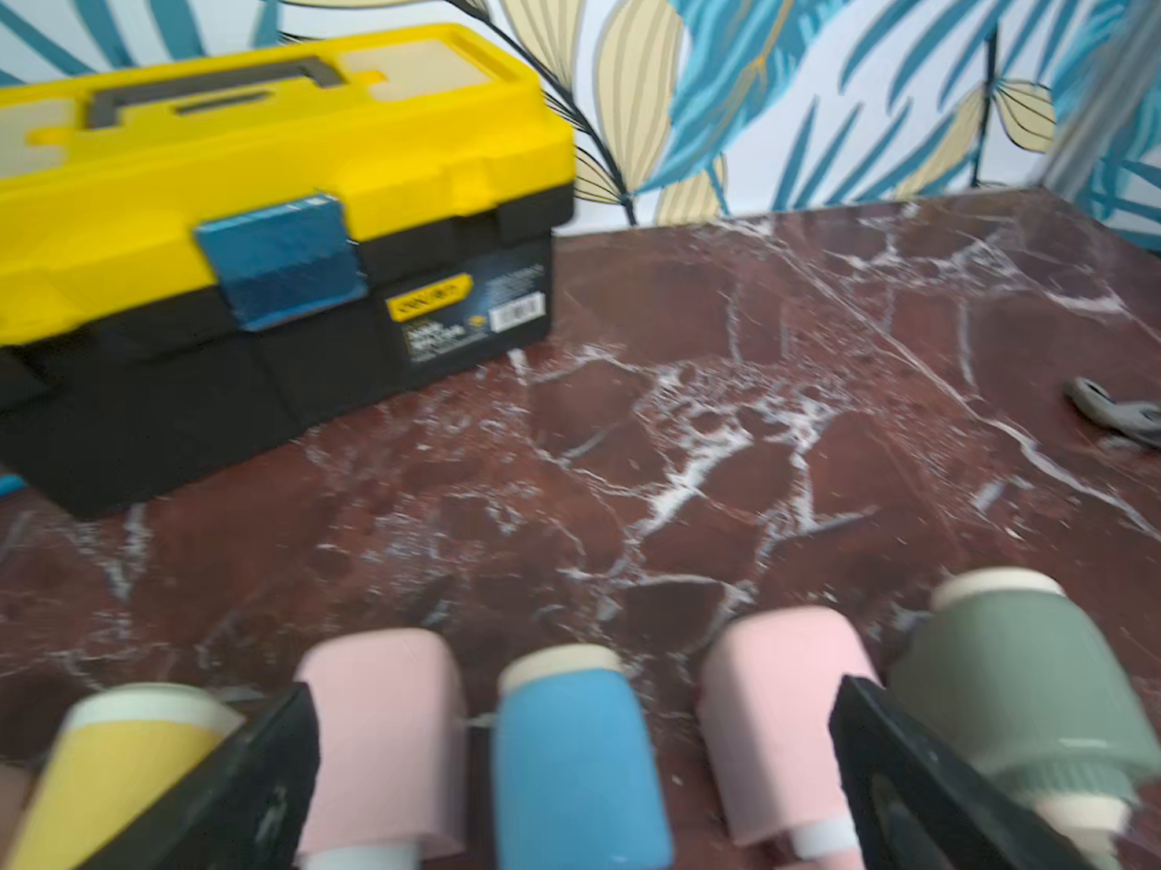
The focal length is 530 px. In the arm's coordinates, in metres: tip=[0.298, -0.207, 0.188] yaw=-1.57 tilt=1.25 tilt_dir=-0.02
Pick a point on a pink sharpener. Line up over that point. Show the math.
Pink sharpener: at (779, 661)
Spot straight below the gripper: (560, 807)
Error right in the image ≈ 0.083 m
Error up in the image ≈ 0.044 m
Image right, in the arm's axes = (cos(yaw), sin(yaw)) = (cos(-1.57), sin(-1.57)) = (0.001, -1.000)
Image up, in the arm's axes = (-sin(yaw), cos(yaw)) = (1.000, 0.001)
Move = error right × image right + error up × image up = 0.083 × (0.001, -1.000) + 0.044 × (1.000, 0.001) = (0.044, -0.083) m
Target = tip + move = (0.298, -0.207) + (0.044, -0.083) = (0.342, -0.290) m
Distance to move = √(0.044² + (-0.083)²) = 0.094 m
Already lined up (within 0.02 m)? 0.094 ≥ 0.02, so no
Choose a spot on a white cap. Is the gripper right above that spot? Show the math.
White cap: at (994, 578)
Spot straight below the gripper: (560, 807)
Error right in the image ≈ 0.186 m
Error up in the image ≈ 0.077 m
Image right, in the arm's axes = (cos(yaw), sin(yaw)) = (cos(-1.57), sin(-1.57)) = (0.001, -1.000)
Image up, in the arm's axes = (-sin(yaw), cos(yaw)) = (1.000, 0.001)
Move = error right × image right + error up × image up = 0.186 × (0.001, -1.000) + 0.077 × (1.000, 0.001) = (0.077, -0.186) m
Target = tip + move = (0.298, -0.207) + (0.077, -0.186) = (0.375, -0.393) m
Distance to move = √(0.077² + (-0.186)²) = 0.201 m
Lined up (within 0.02 m)? 0.201 ≥ 0.02, so no
